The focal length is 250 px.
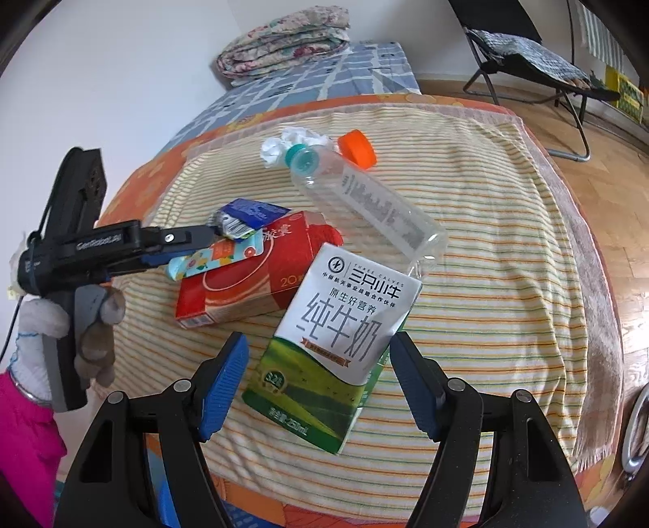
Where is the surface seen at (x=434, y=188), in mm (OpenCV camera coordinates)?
(115, -81, 221)

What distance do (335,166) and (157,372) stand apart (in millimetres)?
286

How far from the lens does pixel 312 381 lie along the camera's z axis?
0.121m

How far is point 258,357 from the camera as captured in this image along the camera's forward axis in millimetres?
179

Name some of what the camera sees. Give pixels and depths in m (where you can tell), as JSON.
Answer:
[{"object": "folded quilt", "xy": [284, 41]}, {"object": "green-and-white milk carton", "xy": [336, 340], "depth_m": 0.127}]

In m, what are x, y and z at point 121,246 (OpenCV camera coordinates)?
(-0.122, -0.014, 0.118)

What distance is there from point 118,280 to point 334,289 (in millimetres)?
373

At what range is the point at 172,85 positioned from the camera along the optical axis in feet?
2.540

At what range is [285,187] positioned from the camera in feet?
0.913

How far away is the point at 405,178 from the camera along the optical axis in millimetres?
238

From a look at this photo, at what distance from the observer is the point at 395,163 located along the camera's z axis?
0.253 m

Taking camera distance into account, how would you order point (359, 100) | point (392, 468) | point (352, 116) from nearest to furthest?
point (392, 468)
point (352, 116)
point (359, 100)

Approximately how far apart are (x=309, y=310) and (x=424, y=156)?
9.01 inches

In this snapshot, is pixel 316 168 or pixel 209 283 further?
pixel 316 168

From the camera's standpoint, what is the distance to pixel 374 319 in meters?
0.126

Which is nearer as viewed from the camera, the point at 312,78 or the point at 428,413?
the point at 428,413

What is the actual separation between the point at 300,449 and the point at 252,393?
2.36 inches

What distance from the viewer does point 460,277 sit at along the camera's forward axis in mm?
171
